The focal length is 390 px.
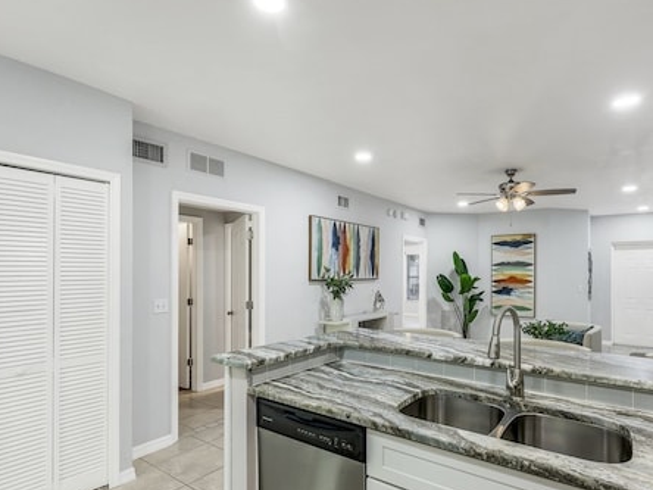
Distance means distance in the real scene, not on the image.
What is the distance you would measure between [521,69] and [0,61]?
9.50 feet

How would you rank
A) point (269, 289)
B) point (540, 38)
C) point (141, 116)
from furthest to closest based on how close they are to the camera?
point (269, 289), point (141, 116), point (540, 38)

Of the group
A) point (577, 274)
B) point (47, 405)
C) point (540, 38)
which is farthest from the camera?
point (577, 274)

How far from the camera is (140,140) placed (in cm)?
330

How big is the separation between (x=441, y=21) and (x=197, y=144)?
2.46m

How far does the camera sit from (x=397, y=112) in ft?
9.64

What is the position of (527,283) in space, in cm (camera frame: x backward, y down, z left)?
(-705, 73, -377)

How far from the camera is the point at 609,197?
18.8ft

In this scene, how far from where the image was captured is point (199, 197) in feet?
12.0

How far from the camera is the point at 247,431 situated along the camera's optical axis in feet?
5.75

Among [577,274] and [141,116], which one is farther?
[577,274]

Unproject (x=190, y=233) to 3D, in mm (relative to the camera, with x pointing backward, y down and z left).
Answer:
(-4918, -122, 1606)

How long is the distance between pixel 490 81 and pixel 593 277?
275 inches

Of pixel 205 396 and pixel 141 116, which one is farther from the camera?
pixel 205 396

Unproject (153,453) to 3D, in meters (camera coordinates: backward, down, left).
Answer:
(-3.11, 1.64, 1.34)

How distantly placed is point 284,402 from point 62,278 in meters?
1.71

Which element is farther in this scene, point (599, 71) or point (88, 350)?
point (88, 350)

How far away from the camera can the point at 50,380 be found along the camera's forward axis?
2442mm

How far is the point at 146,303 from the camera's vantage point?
3.23 metres

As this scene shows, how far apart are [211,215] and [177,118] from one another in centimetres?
184

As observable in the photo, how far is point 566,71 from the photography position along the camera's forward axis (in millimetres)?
2213

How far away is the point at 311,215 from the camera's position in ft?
15.8

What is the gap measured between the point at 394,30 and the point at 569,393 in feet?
6.00
